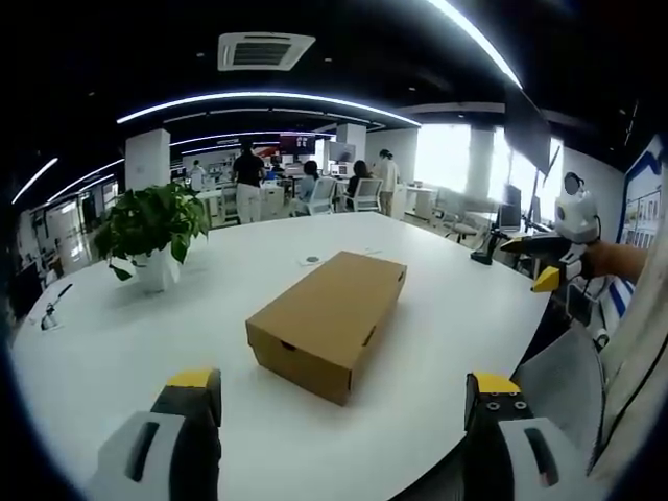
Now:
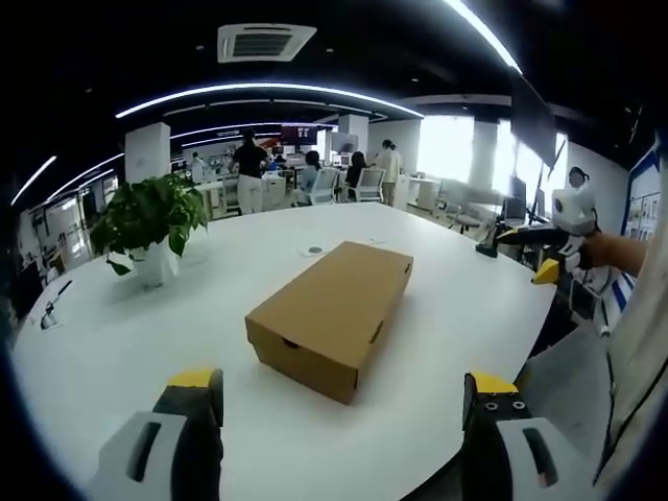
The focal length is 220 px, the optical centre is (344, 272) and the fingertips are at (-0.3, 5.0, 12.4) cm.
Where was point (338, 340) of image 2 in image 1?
[332, 343]
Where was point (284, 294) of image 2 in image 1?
[282, 301]
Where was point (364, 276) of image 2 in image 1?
[359, 284]
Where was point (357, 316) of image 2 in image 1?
[351, 321]
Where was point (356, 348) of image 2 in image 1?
[349, 350]
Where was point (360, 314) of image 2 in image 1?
[355, 320]
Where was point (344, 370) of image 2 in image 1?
[339, 371]
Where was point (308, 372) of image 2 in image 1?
[304, 374]
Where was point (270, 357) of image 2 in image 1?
[268, 359]
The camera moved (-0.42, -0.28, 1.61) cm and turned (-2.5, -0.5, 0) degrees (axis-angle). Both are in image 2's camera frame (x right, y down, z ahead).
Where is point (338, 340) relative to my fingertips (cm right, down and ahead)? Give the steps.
Same point in image 1: (332, 343)
Lens distortion: small
Without the rotation = (332, 343) rotated by (2.5, 0.5, 0) degrees = (334, 333)
Disparity in y = 333 - 340 = -7 px, too small to triangulate
Estimated depth ≈ 23.4 cm
Right of the camera ≈ -0.7 cm
Down from the camera ≈ 7.4 cm
Offset = (right, down, depth) - fingertips = (-0.7, 7.4, 23.4) - (-0.3, 5.0, 12.4) = (-0.4, 2.4, 11.0) cm
Is that point where the fingertips would close? no
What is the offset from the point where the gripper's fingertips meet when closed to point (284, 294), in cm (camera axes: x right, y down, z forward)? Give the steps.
Same point in image 1: (282, 301)
Lens distortion: small
Without the rotation = (282, 301) rotated by (2.5, 0.5, 0) degrees = (284, 291)
Disparity in y = 291 - 294 = -3 px, too small to triangulate
Estimated depth ≈ 30.1 cm
Right of the camera ≈ -8.5 cm
Down from the camera ≈ 3.1 cm
Offset = (right, down, depth) - fingertips = (-8.5, 3.1, 30.1) - (-0.3, 5.0, 12.4) = (-8.2, -1.9, 17.7) cm
Is that point where the fingertips would close? no
